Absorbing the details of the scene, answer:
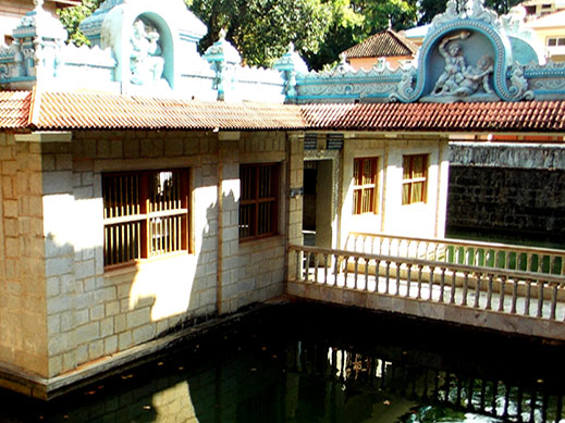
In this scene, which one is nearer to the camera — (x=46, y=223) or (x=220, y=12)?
(x=46, y=223)

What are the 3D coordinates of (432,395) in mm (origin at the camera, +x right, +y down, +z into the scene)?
(1971, 2443, 9173)

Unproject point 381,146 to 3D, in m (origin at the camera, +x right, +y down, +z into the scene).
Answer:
(2.02, -1.36, 14.06)

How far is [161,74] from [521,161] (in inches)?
690

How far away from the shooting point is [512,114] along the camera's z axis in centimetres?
960

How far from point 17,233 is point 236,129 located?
11.2 feet

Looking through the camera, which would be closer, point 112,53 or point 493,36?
point 112,53

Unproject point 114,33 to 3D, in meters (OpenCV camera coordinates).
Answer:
(-2.16, -2.30, 8.36)

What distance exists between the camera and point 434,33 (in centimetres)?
1036

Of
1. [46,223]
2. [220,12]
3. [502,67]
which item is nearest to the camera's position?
[46,223]

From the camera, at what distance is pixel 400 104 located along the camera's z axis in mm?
10724

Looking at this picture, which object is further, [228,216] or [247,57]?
[247,57]

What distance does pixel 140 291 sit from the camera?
9.25 metres

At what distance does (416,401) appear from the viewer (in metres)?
8.97

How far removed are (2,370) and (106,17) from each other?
15.5 ft

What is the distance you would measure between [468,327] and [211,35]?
19731 millimetres

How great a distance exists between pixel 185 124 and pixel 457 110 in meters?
4.14

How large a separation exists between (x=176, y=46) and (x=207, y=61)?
972 mm

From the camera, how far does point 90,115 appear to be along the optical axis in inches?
286

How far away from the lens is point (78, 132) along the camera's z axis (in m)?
7.71

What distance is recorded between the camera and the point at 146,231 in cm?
933

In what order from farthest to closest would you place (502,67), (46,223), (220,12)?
(220,12) > (502,67) > (46,223)

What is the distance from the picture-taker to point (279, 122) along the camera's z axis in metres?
10.6
